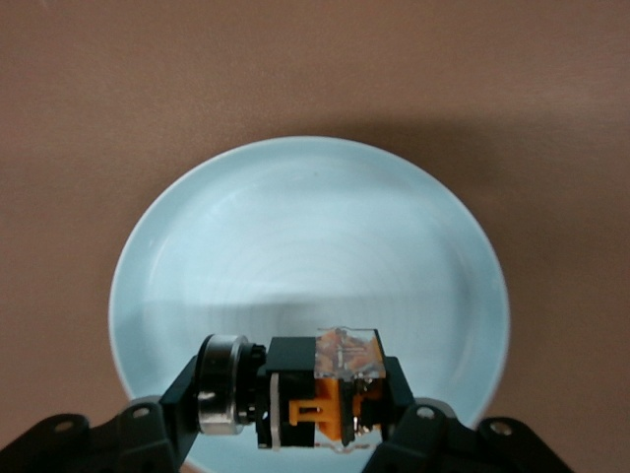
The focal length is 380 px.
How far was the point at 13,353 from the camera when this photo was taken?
8.03 inches

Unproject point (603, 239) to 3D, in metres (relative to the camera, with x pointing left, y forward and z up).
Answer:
(-0.139, 0.184, 0.000)

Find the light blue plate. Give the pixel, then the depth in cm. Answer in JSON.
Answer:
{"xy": [295, 227], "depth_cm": 17.9}

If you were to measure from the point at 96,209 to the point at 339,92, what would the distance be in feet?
0.42

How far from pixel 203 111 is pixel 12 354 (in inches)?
6.58

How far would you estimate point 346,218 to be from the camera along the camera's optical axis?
0.18 meters

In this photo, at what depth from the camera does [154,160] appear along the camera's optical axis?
0.18 meters

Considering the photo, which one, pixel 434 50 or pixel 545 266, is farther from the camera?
pixel 545 266

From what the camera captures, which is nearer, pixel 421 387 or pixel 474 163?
pixel 474 163

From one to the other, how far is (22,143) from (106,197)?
4.5cm

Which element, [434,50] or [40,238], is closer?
[434,50]

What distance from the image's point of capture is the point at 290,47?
6.52 inches

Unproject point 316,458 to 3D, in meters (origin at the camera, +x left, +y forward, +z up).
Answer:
(0.001, 0.207, -0.119)

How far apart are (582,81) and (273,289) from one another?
0.17 meters

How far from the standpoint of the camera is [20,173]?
18.0cm

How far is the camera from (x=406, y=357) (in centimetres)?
19.4

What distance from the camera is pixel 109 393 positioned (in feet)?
0.69

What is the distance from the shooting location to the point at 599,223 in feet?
0.60

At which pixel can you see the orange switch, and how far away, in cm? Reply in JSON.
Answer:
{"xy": [330, 400], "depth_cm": 12.2}
